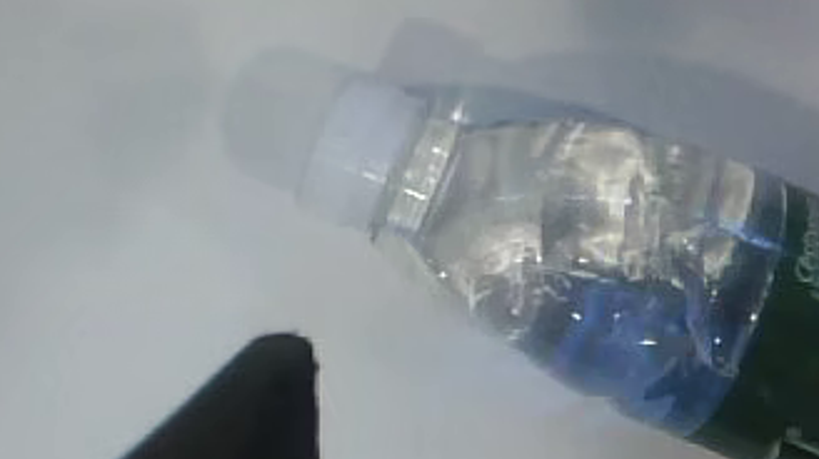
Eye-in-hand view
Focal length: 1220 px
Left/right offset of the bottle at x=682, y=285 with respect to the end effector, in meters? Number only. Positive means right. 0.021
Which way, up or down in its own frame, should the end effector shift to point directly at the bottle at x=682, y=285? down
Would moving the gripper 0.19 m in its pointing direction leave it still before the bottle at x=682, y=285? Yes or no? No
